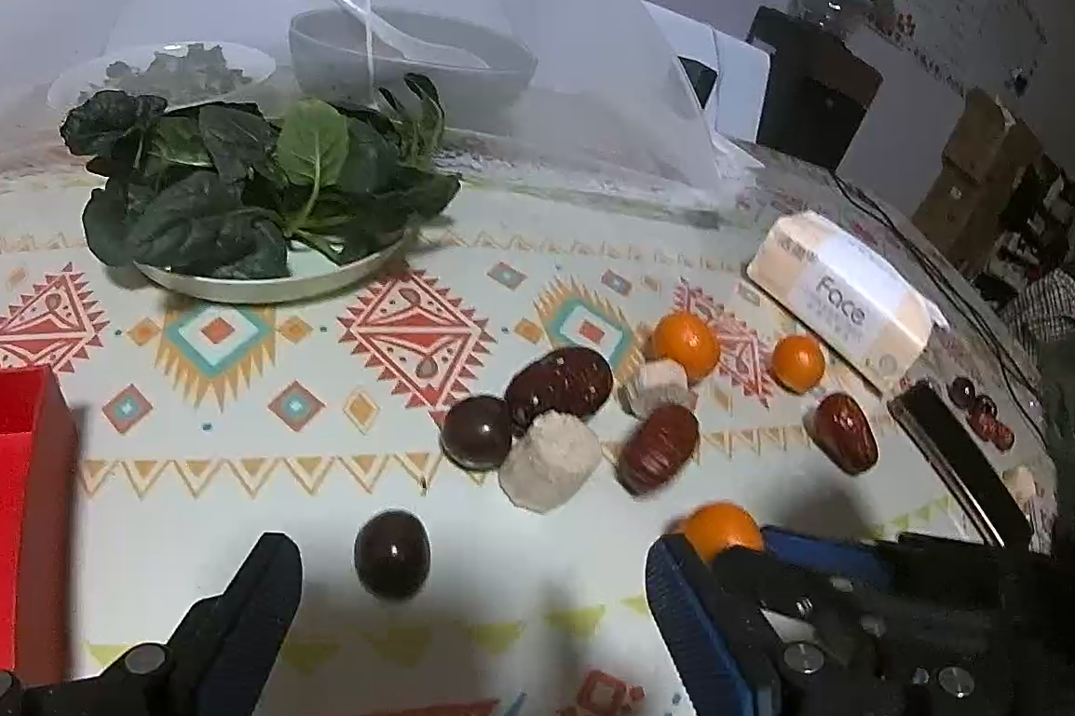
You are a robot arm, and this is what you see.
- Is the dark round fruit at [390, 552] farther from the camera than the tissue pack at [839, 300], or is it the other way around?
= tissue pack
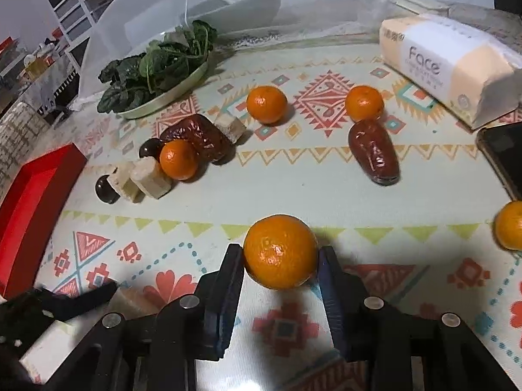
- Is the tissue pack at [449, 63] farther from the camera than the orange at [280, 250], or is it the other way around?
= tissue pack
